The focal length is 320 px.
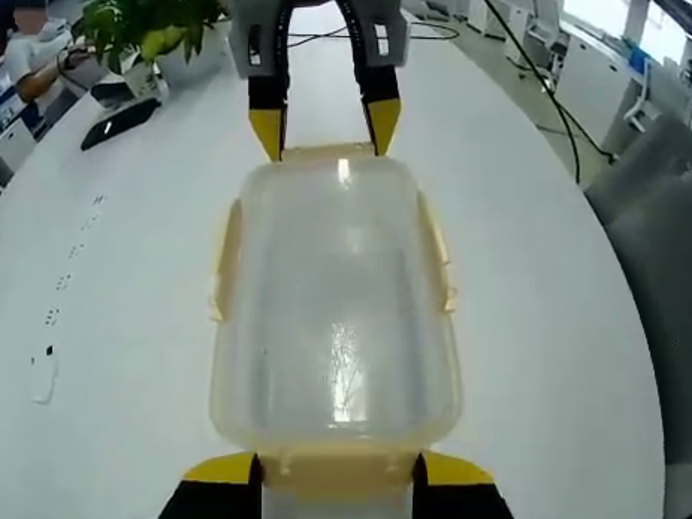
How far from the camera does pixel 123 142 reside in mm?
404

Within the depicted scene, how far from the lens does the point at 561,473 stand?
14.2cm

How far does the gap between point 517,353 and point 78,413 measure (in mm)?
355

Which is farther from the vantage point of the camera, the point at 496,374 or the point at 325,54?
the point at 325,54

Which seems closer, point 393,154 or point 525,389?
point 525,389

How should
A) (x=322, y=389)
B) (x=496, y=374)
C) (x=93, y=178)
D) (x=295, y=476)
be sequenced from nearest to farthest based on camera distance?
1. (x=295, y=476)
2. (x=322, y=389)
3. (x=496, y=374)
4. (x=93, y=178)

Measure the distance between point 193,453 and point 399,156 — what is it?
1.055 ft

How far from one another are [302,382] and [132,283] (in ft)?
0.629

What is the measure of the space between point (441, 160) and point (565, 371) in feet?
0.767

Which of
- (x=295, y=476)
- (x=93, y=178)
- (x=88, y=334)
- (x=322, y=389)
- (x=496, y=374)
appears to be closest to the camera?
(x=295, y=476)

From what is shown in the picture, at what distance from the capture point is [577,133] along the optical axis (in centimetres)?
214.9

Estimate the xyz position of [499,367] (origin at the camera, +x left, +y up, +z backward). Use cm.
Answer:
(-10.7, -7.0, -19.0)

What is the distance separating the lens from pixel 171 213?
286mm

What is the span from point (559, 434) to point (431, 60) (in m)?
0.619

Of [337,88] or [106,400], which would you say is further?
[337,88]

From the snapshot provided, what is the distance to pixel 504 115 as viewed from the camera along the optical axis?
38.6 centimetres

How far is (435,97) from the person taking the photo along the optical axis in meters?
0.405

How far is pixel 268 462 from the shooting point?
3.65 inches

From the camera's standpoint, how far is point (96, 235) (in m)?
0.281

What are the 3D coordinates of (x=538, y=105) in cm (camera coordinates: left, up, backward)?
(-177.2, 151.6, -229.8)

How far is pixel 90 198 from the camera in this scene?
32.7 cm

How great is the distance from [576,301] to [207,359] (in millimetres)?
299

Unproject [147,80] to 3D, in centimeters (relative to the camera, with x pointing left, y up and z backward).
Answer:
(39.8, 39.2, -48.1)
